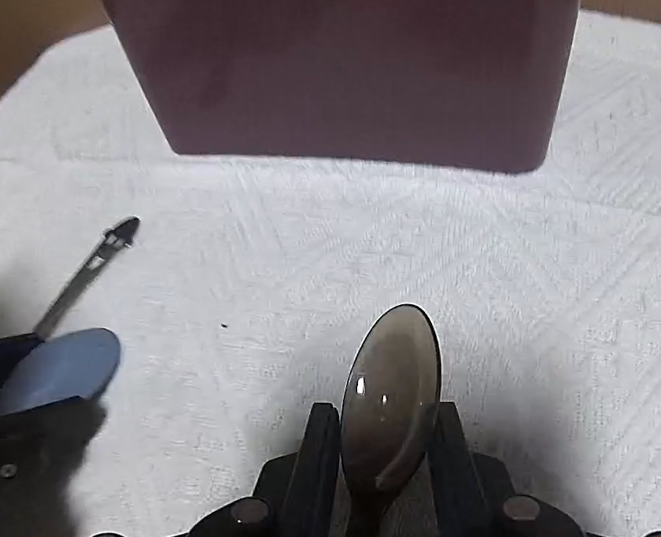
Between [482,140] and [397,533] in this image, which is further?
[482,140]

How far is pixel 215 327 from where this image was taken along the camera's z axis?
16.2 centimetres

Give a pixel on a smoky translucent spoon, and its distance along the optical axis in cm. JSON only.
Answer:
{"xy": [391, 390], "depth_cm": 11.1}

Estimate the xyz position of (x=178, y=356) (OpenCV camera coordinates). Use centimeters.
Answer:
(-5.2, 2.9, 15.8)

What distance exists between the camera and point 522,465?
0.118 metres

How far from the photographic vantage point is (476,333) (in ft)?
0.474

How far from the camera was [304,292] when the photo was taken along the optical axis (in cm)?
16.4

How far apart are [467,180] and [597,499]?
4.97 inches

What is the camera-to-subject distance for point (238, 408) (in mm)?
143

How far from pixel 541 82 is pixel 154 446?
176mm

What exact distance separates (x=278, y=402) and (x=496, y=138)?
0.400ft

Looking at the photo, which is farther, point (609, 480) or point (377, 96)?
point (377, 96)

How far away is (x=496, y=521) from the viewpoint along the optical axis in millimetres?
71

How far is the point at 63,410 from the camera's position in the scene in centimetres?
13.3

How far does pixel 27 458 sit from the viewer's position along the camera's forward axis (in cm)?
11.7

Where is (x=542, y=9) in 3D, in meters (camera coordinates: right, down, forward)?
(0.063, -0.082, 0.124)

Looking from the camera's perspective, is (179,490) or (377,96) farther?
(377,96)

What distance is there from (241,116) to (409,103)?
71 millimetres
